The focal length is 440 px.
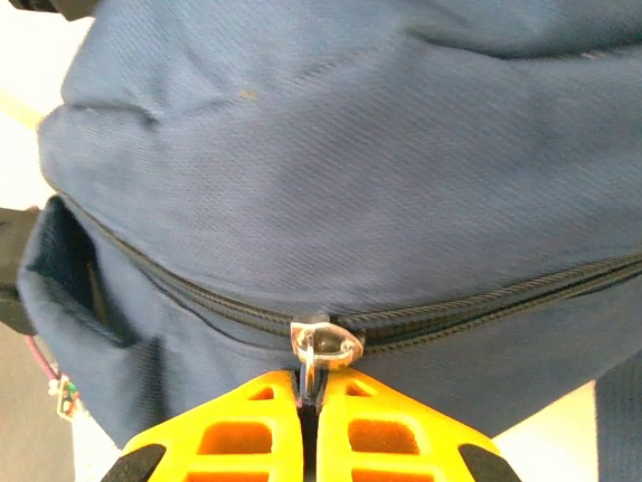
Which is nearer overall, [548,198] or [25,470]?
[548,198]

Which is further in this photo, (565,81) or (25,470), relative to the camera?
(25,470)

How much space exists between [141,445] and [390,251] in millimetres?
52

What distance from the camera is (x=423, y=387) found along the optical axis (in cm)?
10.5

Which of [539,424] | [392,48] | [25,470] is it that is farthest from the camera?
[25,470]

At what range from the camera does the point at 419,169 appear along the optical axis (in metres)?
0.075

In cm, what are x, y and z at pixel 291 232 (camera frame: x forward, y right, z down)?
(8.3, -0.6, -0.2)

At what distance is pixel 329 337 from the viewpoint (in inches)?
3.29

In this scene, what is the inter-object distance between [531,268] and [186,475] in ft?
0.228

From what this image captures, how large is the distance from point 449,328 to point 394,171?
37mm

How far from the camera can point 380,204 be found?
79mm

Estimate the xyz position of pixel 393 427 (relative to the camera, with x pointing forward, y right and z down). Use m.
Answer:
(0.072, 0.012, 0.031)

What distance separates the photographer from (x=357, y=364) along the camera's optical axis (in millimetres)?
94

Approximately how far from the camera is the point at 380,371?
0.097 metres

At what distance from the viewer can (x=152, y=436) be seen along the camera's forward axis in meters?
0.065

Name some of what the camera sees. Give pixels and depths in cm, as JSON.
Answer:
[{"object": "zipper track", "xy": [491, 304], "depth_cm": 8.9}]

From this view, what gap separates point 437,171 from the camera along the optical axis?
76 mm
